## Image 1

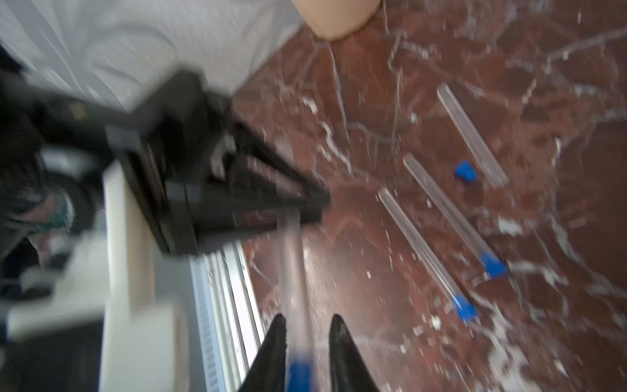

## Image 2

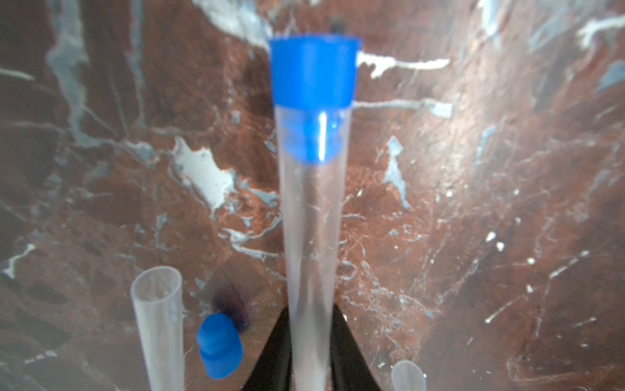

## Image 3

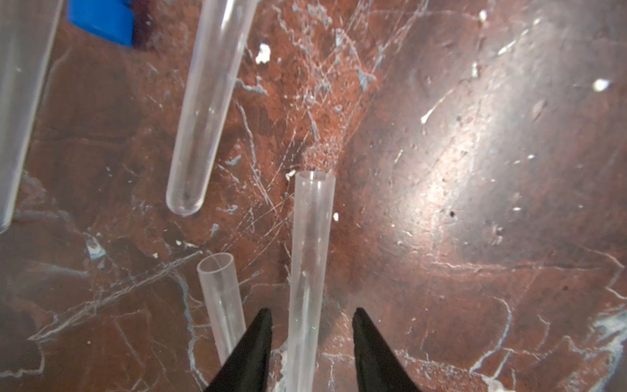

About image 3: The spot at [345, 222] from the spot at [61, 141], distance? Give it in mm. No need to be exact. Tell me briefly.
That's roughly 129 mm.
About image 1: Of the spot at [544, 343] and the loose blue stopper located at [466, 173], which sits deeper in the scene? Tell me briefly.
The loose blue stopper located at [466, 173] sits farther back.
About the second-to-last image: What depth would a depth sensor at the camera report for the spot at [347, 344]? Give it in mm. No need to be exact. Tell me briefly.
Estimated at 67 mm.
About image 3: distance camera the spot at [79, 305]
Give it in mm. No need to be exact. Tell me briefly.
Roughly 124 mm.
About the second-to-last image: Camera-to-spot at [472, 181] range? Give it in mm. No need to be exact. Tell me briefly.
The depth is 64 mm.
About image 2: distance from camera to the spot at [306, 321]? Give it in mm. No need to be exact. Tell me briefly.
About 82 mm from the camera.
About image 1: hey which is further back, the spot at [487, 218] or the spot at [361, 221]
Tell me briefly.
Probably the spot at [361, 221].
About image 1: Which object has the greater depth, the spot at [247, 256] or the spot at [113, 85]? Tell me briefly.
The spot at [113, 85], it's more distant.
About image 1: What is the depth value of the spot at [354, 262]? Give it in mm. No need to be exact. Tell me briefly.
The spot at [354, 262] sits about 301 mm away.
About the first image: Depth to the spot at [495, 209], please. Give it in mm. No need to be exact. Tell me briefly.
About 247 mm.
